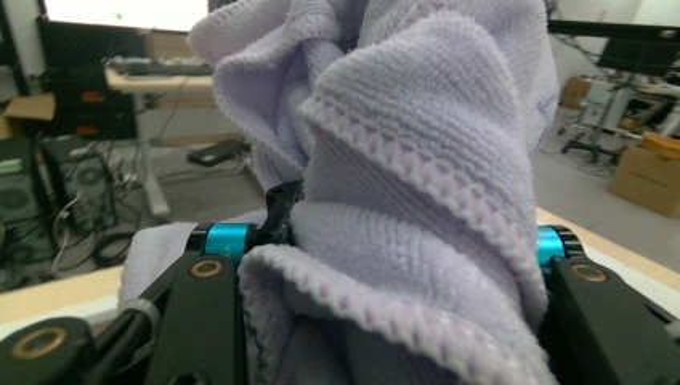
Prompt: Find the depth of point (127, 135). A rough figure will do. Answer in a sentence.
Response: Measured from the camera, point (127, 135) is 8 feet away.

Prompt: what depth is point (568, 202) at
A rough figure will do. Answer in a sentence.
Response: The distance between the lens and point (568, 202) is 7 feet.

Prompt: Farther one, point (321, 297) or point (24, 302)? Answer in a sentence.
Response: Depth comparison of point (321, 297) and point (24, 302): the farther is point (24, 302).

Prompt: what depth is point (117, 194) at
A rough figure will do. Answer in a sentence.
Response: Relative to the camera, point (117, 194) sits at a depth of 6 feet.

